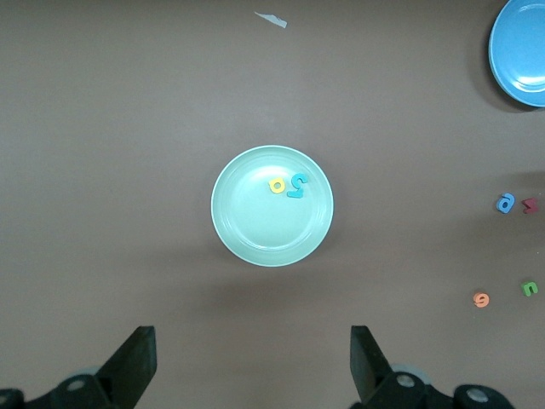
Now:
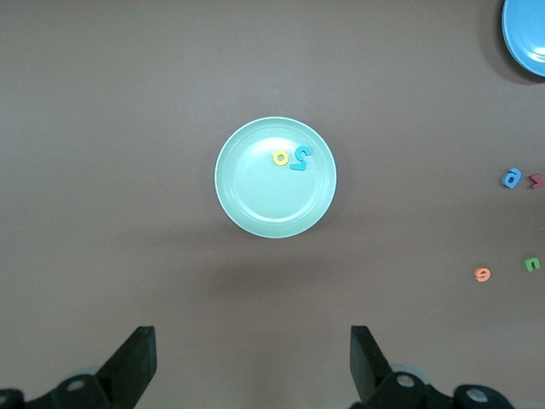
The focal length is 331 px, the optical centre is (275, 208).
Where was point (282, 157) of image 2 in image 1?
[278, 184]
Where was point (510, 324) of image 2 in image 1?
[511, 350]
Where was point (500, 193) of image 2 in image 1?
[495, 218]
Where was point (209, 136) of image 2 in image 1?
[206, 165]
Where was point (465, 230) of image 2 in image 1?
[462, 255]
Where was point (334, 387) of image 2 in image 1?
out of view
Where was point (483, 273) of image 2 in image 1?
[482, 299]
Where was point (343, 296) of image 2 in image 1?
[342, 324]
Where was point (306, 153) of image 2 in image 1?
[303, 181]
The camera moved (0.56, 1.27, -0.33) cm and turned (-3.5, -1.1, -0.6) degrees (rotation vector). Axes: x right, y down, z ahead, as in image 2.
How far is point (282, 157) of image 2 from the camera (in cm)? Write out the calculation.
In image 1: (278, 184)
Lens distortion: small
With the camera's turn undone = (278, 184) rotated by (3.5, 1.1, 0.6) degrees = (285, 164)
Disparity in y = 164 − 157 = 7 px, too small to triangulate
Estimated depth ≈ 55.2 cm
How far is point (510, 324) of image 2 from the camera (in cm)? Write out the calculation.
In image 1: (511, 350)
Lens distortion: small
With the camera's turn undone = (511, 350) rotated by (3.5, 1.1, 0.6) degrees = (513, 331)
Disparity in y = 331 − 324 = 7 px, too small to triangulate
Estimated depth ≈ 63.0 cm
